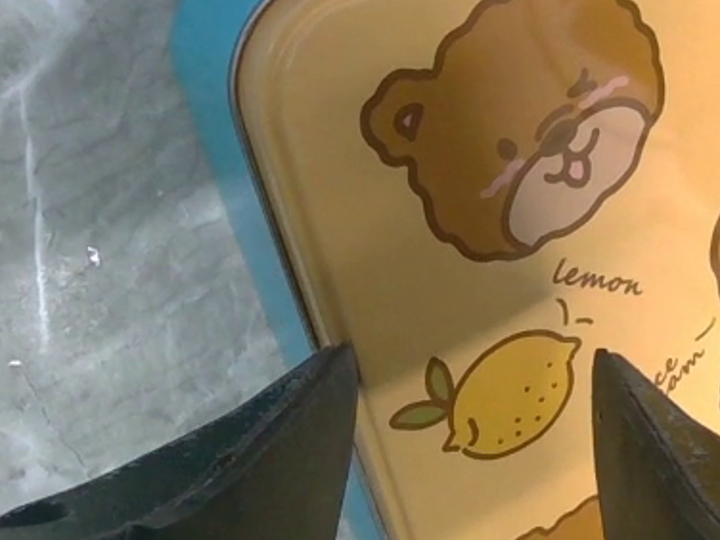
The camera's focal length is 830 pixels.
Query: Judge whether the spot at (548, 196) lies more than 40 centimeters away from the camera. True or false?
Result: false
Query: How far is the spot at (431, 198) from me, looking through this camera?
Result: 14.9 centimeters
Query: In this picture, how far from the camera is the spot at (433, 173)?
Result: 14.7 centimeters
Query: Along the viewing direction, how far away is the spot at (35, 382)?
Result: 20.3 centimeters
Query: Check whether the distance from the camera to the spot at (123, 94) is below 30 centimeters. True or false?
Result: true
